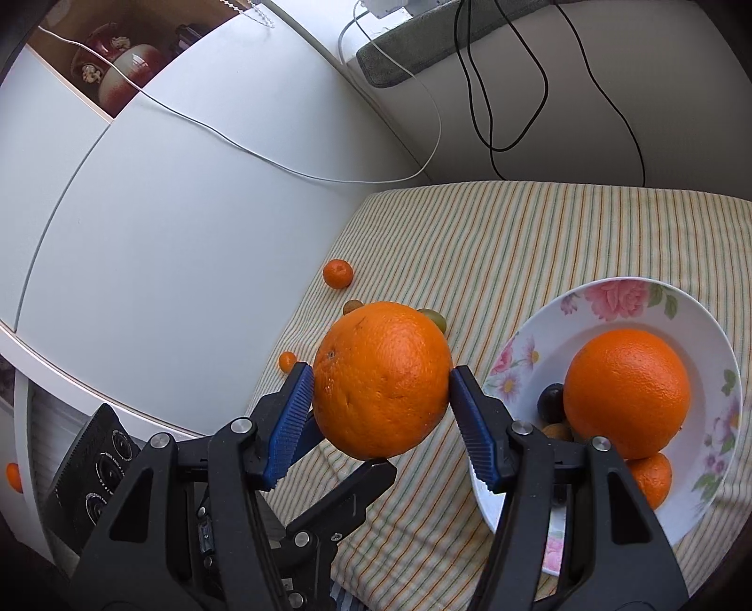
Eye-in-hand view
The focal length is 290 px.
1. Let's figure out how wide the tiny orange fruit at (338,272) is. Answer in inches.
1.5 inches
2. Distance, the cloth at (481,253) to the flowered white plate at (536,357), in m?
0.121 metres
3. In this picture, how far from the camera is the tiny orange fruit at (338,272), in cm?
35.0 centimetres
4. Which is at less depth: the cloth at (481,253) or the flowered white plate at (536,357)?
the flowered white plate
